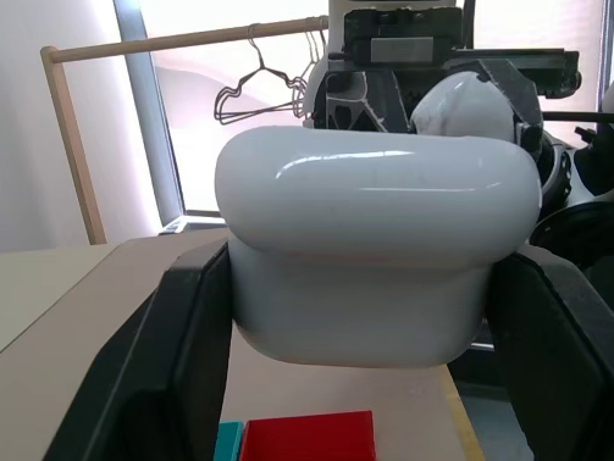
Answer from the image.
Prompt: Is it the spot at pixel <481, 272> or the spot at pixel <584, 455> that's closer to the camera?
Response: The spot at pixel <584, 455>.

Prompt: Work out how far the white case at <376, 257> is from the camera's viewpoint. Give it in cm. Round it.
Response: Approximately 8 cm.

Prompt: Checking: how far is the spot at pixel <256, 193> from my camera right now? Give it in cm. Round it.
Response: Approximately 8 cm.

